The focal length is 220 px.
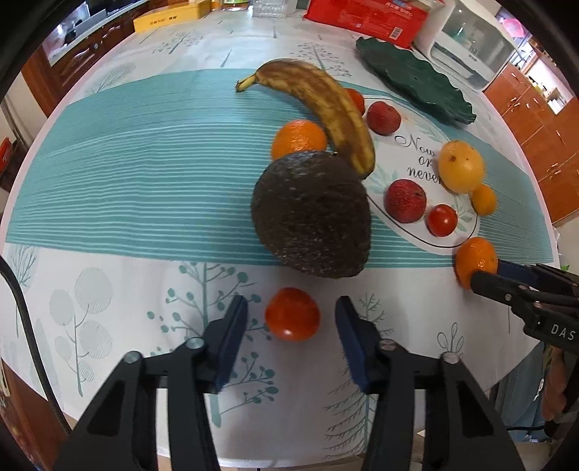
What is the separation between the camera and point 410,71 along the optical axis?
26.3cm

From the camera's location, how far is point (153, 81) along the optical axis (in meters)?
0.178

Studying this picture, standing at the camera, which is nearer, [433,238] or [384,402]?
[384,402]

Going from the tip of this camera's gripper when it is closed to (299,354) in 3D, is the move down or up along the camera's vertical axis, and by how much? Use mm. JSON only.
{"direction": "down", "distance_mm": 31}

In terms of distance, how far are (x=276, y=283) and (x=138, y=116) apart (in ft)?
0.692

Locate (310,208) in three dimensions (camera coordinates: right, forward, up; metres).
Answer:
(0.009, 0.089, 0.015)

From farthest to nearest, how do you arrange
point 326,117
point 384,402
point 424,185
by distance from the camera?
point 424,185 > point 326,117 > point 384,402

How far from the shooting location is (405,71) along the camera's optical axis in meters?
0.258

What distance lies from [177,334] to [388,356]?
114mm

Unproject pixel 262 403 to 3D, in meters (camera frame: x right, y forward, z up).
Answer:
(-0.016, 0.110, -0.095)

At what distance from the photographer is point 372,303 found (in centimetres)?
13.8

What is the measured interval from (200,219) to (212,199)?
1.6 cm

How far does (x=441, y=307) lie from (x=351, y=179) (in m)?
0.135

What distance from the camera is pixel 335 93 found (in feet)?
0.449

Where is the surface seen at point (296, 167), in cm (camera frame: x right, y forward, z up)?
(0.4, 9.3, 3.4)

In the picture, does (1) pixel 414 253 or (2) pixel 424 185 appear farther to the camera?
(2) pixel 424 185

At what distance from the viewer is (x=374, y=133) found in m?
0.188

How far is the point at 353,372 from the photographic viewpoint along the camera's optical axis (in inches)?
3.05

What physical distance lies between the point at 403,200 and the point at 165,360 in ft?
0.549

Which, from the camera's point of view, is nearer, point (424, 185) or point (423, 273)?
point (423, 273)

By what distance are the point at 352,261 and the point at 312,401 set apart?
0.300ft

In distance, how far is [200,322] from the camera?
0.392 feet

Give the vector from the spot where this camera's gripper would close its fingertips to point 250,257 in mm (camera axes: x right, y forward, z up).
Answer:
(-23, 5, 28)

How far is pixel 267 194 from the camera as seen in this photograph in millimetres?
96

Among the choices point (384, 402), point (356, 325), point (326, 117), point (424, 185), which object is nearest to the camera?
point (384, 402)

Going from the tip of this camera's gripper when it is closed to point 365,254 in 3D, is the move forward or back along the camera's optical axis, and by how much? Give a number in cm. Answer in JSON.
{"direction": "back", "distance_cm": 2.2}

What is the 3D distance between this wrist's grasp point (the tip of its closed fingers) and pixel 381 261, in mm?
72
